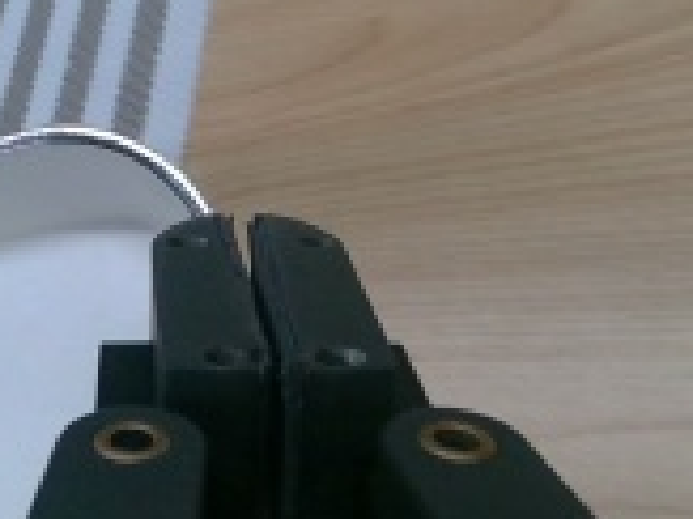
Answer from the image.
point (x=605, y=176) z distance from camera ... 19.4 cm
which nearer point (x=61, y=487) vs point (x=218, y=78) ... point (x=61, y=487)
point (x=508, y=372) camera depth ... 18.5 cm
